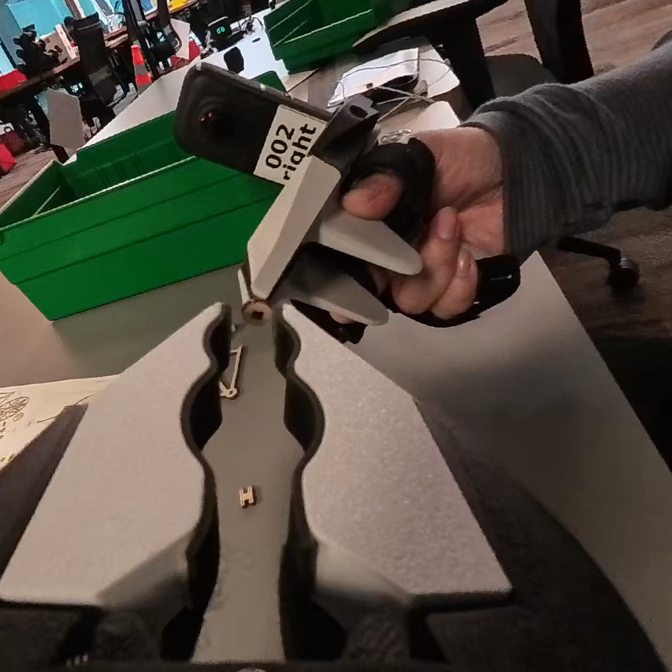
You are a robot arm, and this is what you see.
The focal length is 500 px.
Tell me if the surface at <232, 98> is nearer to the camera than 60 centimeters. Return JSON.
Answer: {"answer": true}
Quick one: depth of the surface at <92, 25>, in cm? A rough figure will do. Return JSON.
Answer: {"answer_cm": 389}
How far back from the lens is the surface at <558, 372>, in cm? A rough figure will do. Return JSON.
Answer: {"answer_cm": 26}
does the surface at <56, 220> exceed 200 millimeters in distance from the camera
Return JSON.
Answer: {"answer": true}
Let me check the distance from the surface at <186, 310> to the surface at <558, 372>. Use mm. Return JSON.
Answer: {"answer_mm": 276}
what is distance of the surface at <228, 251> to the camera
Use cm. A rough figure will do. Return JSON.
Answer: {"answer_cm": 43}
